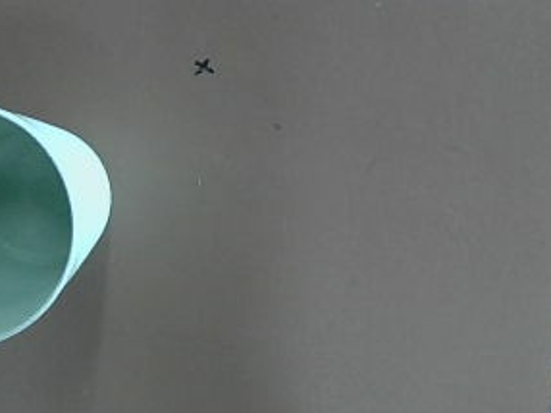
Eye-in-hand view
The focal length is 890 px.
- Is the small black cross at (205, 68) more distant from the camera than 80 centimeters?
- nope
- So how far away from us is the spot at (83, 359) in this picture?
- ~36.8 centimeters
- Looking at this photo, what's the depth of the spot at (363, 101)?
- ~34.8 centimeters
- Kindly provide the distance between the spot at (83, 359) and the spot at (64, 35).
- ~13.0 centimeters
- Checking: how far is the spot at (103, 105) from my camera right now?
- ~35.5 centimeters
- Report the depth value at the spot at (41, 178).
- ~35.6 centimeters
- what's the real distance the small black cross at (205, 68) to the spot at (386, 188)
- ~8.6 centimeters
